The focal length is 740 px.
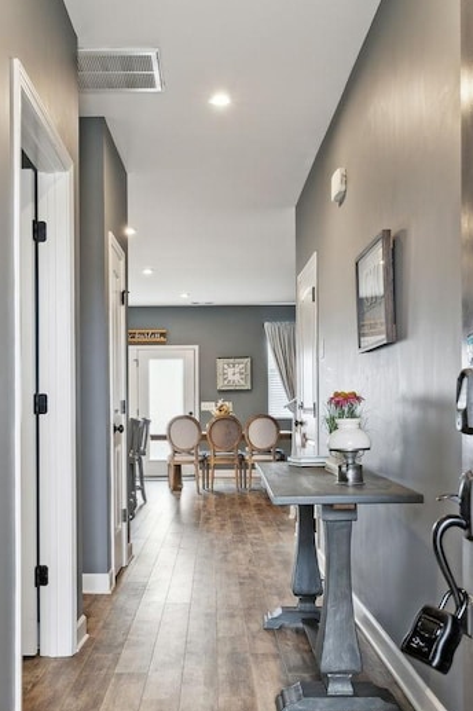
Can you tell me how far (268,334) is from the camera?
11.6m

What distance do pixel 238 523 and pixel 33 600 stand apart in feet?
12.7

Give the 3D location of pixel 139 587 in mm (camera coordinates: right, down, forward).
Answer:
(-582, 1399, 4290)

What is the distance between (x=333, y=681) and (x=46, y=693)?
1.06 metres

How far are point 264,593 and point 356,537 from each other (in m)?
0.74

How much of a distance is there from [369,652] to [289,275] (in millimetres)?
6857

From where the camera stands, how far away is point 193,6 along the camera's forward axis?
3314 millimetres

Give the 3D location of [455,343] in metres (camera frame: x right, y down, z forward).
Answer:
(0.65, -0.03, 2.22)

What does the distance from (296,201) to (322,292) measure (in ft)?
5.10

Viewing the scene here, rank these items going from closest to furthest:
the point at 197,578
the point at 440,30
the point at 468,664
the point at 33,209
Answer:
the point at 468,664 → the point at 440,30 → the point at 33,209 → the point at 197,578

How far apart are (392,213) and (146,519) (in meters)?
4.82

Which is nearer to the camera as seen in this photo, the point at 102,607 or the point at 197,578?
the point at 102,607

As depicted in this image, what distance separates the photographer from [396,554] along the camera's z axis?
2.93 metres

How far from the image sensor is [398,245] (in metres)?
2.96

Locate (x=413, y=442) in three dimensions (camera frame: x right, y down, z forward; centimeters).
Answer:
(65, 33, 273)

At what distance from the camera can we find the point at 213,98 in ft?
13.9

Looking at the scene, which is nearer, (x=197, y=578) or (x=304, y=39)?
(x=304, y=39)

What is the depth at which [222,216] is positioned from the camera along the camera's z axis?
22.4 ft

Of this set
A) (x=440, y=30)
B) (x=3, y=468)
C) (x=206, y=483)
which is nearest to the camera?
(x=3, y=468)

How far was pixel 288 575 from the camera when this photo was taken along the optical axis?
15.0 ft

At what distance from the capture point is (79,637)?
10.4 feet

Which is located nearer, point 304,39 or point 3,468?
point 3,468

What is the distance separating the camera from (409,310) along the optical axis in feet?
9.17
